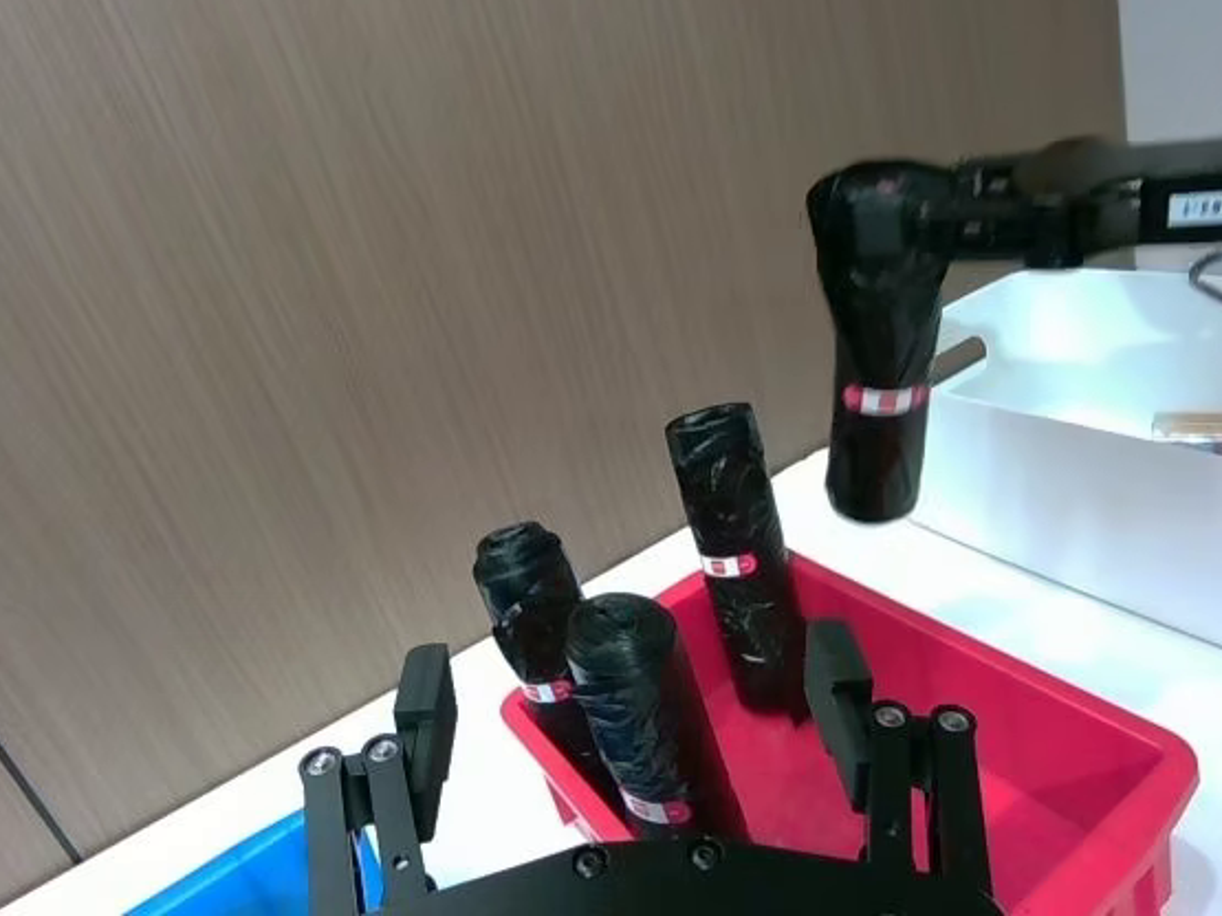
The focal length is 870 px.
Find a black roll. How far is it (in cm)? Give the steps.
Position in the image: (637, 685)
Edges: (597, 744), (703, 705)
Size in the image = √((703 - 597)² + (744 - 705)²) = 113 px
Actual size ≈ 4.0 cm
Depth = focal length · actual size / size in the image = 870 · 4.0 / 113 = 30.8 cm
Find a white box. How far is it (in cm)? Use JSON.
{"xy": [1046, 476], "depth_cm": 45.4}
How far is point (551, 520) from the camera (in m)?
0.618
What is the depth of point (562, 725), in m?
0.396
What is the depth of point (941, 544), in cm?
55.9
